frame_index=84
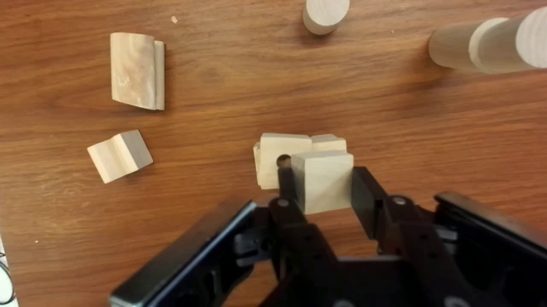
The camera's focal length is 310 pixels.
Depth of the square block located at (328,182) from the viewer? 16.4 cm.
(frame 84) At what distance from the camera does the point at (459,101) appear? 24.7 cm.
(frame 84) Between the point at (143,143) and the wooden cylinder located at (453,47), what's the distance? 24.1 cm.
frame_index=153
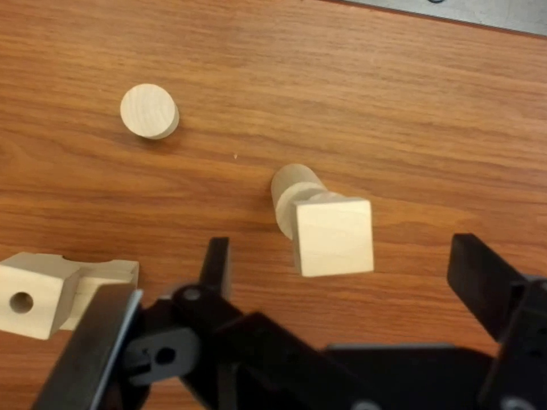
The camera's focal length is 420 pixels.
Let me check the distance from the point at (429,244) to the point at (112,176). 21.4 cm.
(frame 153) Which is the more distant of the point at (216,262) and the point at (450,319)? The point at (450,319).
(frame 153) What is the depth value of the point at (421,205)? 28.5 cm.
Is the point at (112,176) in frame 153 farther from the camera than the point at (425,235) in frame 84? Yes.
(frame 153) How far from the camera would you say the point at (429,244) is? 28.9 cm.
